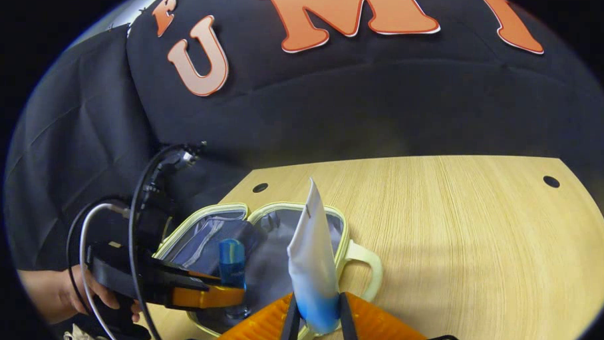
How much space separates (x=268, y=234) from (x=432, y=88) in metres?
0.509

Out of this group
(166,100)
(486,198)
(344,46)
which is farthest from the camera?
(166,100)

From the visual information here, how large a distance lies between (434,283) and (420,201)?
0.205 m

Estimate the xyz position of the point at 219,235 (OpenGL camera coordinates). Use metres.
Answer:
(-0.188, -0.160, -0.429)

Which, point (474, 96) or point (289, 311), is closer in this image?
point (289, 311)

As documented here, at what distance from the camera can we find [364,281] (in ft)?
0.878

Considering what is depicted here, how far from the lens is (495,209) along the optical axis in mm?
280

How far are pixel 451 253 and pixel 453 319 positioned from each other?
4.89 inches

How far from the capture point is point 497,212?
27.1 cm

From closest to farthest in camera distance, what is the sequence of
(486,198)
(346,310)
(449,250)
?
(346,310) < (449,250) < (486,198)

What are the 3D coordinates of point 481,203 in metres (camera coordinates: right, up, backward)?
(0.357, -0.058, -0.308)

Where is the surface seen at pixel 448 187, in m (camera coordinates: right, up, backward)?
(0.319, -0.032, -0.388)

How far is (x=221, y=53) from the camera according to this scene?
1.628ft

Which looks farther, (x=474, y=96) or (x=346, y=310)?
(x=474, y=96)

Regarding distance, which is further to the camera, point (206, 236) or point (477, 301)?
point (206, 236)

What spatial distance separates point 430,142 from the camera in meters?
0.464

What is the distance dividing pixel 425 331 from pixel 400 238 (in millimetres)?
190

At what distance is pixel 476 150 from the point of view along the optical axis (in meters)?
0.407

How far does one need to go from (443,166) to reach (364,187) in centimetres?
22.3

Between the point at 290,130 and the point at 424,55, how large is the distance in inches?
16.50

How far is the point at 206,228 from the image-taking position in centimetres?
48.5

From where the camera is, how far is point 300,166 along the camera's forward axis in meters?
0.720

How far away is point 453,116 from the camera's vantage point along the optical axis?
15.28 inches
